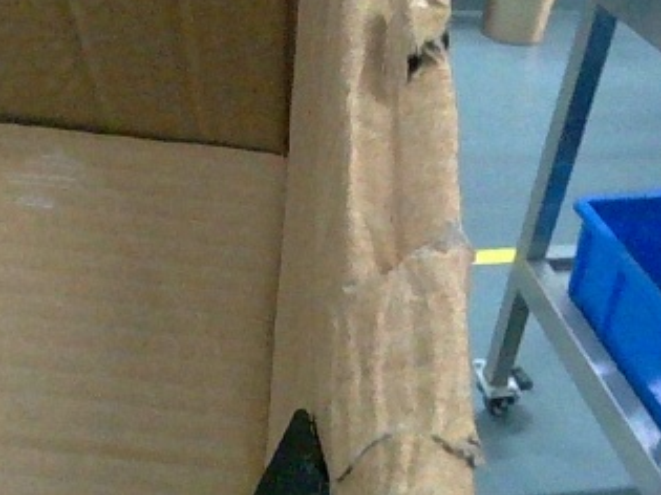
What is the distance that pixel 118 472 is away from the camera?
239 millimetres

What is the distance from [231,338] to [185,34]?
0.308ft

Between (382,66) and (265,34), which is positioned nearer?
(382,66)

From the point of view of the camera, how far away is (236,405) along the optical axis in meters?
0.252

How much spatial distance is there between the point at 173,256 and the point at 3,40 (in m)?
0.086

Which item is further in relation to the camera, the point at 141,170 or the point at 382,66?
the point at 141,170

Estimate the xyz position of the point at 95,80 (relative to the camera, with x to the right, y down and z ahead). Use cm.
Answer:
(-7.6, -5.4, 26.6)

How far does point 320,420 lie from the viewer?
0.272ft

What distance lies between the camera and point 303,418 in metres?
0.093

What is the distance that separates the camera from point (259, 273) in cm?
27.5

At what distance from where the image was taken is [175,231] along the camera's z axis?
0.279 metres

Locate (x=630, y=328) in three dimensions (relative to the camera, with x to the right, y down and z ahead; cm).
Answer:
(41.5, 11.2, 120.6)

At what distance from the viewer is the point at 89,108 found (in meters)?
0.279

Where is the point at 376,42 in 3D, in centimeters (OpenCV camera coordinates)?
(0.4, -2.1, 8.6)

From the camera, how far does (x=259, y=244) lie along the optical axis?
28.0 cm

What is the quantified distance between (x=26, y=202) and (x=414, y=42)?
0.225m

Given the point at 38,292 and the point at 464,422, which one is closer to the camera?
the point at 464,422

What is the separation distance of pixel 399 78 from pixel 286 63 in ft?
0.589

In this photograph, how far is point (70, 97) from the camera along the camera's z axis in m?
0.275

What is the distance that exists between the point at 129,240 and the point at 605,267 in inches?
43.16
